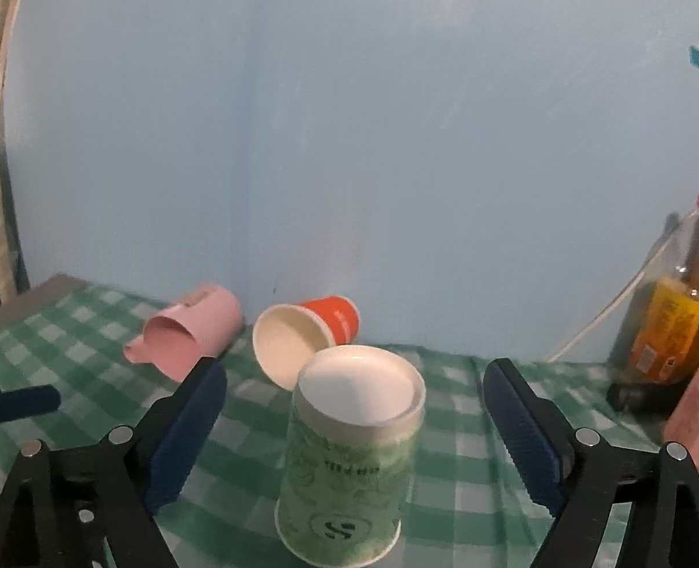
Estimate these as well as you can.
How much deeper does the point at [191, 133] sit in the image than the green leaf-patterned paper cup located at [349, 456]? Use centimetres.

Approximately 22.5 centimetres

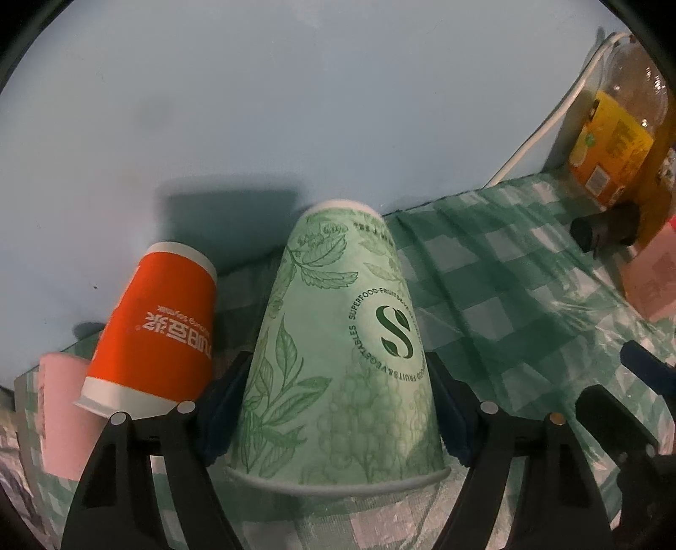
How much deeper does the green checked tablecloth located at [508, 274] sit in the image than the pale green paper cup located at [339, 350]? Use centimetres.

Approximately 9.4 centimetres

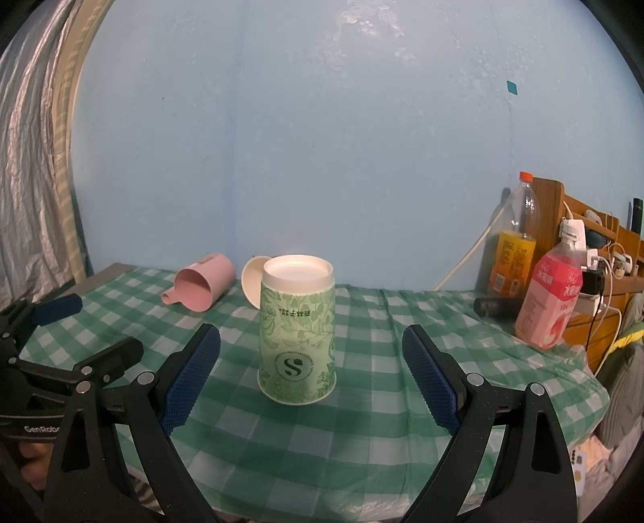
How much deeper does the light blue wall located at [322, 141] sit in the image than the green checked tablecloth located at [362, 422]? Use centimetres.

Approximately 19.7 centimetres

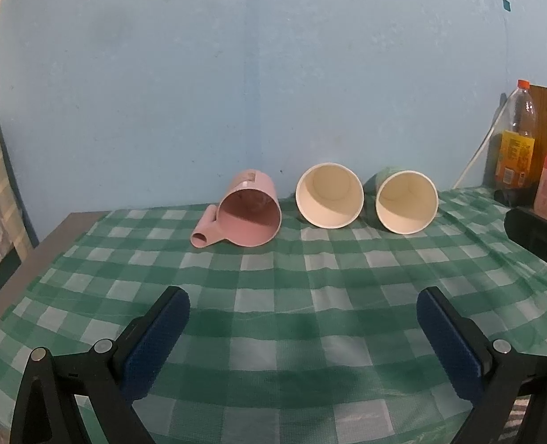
How much deeper does the point at [258, 164] sit in the image than the handle located at [208, 228]? Use centimetres.

Approximately 11.2 centimetres

